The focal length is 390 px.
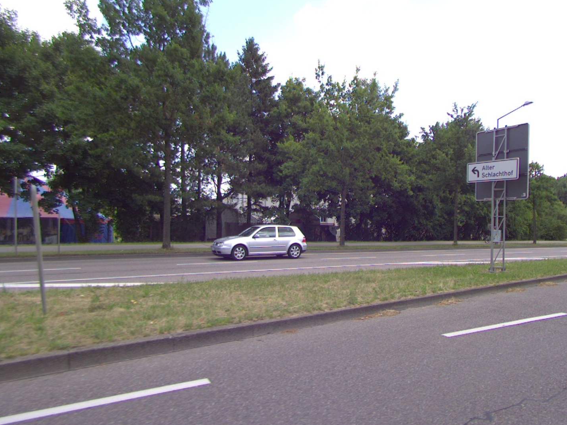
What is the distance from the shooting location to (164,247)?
17232 millimetres

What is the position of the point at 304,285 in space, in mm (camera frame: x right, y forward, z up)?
(384, 7252, -1304)

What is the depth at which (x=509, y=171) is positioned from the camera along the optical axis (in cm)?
1026

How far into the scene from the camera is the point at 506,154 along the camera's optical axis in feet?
34.0

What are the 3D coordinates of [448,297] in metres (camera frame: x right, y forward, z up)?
(2.99, 6.91, -1.49)

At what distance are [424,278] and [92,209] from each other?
2308 centimetres

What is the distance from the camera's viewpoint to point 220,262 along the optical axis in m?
12.9

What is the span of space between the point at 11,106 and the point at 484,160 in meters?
25.2

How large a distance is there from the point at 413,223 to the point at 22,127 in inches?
1270

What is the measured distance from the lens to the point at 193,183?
104 feet

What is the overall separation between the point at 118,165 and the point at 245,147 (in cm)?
854

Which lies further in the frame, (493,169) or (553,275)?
(493,169)

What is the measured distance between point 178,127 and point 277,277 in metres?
14.0

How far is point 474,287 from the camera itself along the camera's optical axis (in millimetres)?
7814

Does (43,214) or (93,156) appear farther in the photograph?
(43,214)

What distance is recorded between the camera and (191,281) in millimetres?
7520

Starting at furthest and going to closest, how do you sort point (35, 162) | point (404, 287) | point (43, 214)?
1. point (43, 214)
2. point (35, 162)
3. point (404, 287)

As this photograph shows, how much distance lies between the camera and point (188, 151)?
95.4ft

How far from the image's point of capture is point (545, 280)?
9174mm

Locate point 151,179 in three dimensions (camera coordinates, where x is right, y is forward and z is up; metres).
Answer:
(-9.16, 27.98, 2.21)

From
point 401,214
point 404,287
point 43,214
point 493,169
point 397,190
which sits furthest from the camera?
point 401,214

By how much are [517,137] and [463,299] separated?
5.66m
